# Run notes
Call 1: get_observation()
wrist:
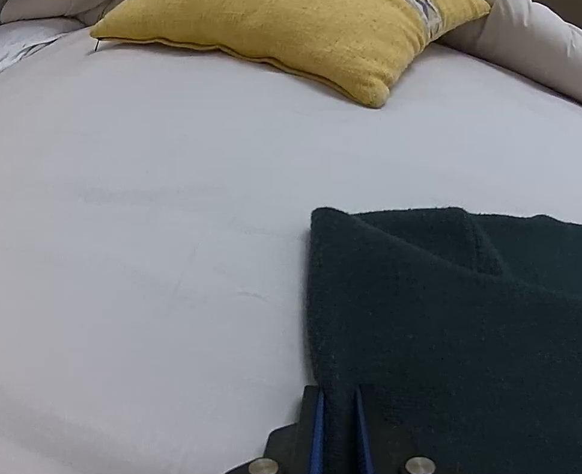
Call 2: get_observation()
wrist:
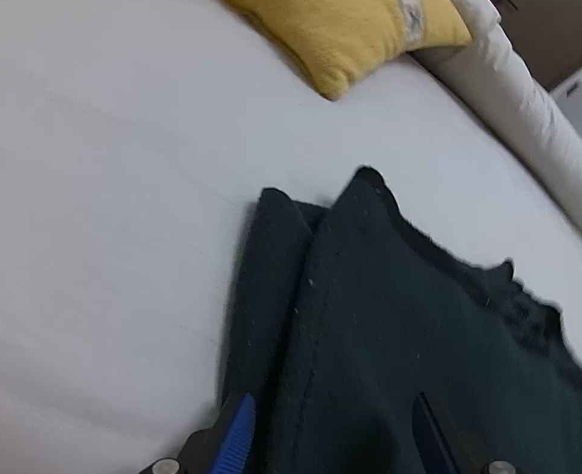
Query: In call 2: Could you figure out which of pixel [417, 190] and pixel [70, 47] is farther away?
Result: pixel [417, 190]
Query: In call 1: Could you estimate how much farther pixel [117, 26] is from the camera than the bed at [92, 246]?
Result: approximately 0.235 metres
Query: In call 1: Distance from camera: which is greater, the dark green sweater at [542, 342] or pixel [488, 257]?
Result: pixel [488, 257]
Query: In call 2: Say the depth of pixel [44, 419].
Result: approximately 0.081 metres
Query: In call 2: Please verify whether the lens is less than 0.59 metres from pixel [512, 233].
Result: yes
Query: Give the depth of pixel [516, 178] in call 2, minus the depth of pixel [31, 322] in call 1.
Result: 0.388 metres
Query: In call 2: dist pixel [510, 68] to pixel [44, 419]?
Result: approximately 0.682 metres
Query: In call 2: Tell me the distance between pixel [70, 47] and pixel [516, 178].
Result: approximately 0.592 metres
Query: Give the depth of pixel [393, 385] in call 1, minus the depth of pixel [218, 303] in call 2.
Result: -0.033 metres
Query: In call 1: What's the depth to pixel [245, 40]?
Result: approximately 0.318 metres
